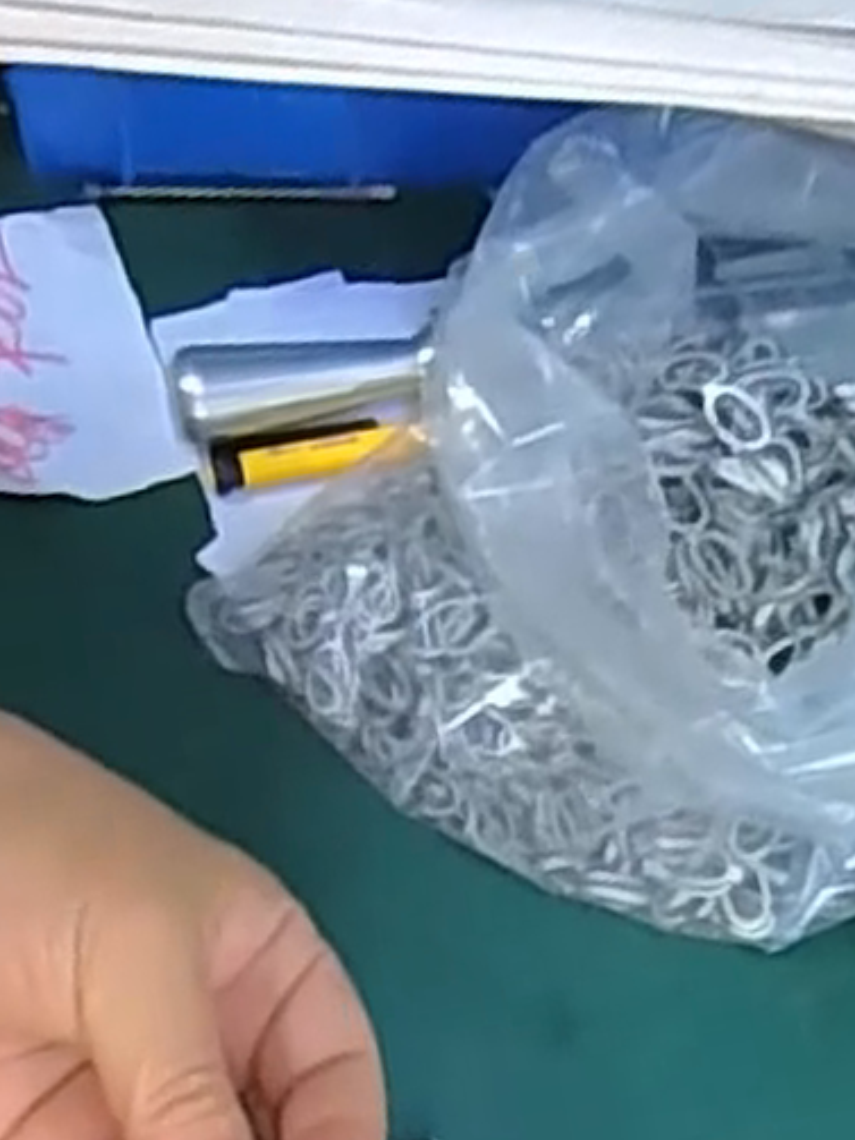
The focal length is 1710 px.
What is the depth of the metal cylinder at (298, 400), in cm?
39.0
